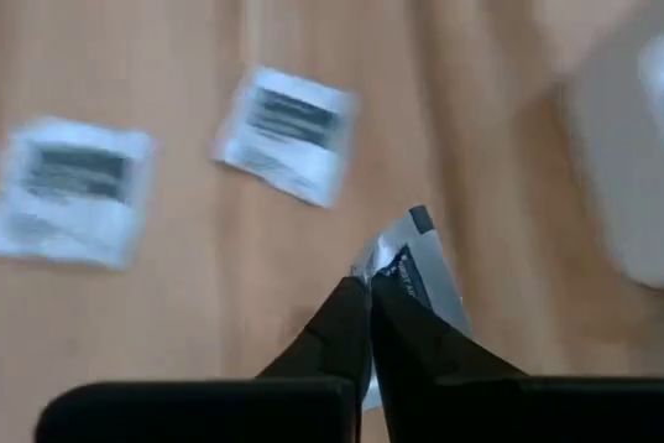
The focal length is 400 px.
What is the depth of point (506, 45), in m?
0.224
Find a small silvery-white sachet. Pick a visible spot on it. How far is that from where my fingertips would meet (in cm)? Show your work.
Where the fingertips would meet: pixel (369, 291), depth: about 10.9 cm
Small silvery-white sachet: pixel (67, 214), depth: about 15.0 cm
Forward = object depth - fingertip depth = 15.0 - 10.9 = 4.1 cm
Right of the fingertips: about -11.0 cm
Down from the fingertips: about -2.1 cm
Straight-line distance = sqrt(forward^2 + right^2 + down^2) = sqrt(4.1^2 + (-11.0)^2 + (-2.1)^2) = 11.9 cm
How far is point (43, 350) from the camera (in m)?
0.138
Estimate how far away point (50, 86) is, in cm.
16.6
